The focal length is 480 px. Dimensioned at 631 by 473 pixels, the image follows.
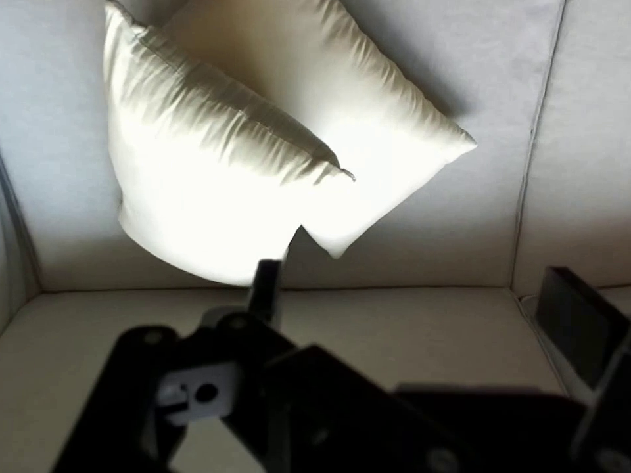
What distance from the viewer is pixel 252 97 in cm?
48.5

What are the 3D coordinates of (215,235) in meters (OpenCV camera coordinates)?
(-0.124, -0.001, 0.594)

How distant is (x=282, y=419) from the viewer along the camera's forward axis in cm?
9.6

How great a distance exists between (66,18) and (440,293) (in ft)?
2.368

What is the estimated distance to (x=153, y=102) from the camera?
17.94 inches

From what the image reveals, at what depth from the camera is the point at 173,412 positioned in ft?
0.366

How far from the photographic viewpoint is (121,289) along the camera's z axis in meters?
0.841

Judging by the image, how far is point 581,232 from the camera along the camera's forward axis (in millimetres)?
844

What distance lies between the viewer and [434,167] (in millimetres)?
674

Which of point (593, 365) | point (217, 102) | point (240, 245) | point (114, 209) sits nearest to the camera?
point (593, 365)

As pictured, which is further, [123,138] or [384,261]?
[384,261]

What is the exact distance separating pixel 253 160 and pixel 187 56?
0.405 ft

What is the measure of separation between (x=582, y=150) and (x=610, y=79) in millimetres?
111

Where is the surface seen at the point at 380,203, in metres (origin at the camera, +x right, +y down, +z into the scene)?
(0.090, -0.045, 0.672)

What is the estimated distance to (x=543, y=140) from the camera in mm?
773

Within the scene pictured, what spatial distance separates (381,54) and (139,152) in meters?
0.326

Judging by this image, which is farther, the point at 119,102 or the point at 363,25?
the point at 363,25

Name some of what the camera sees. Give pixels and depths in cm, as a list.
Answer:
- top pillow (196, 165): 48.0 cm
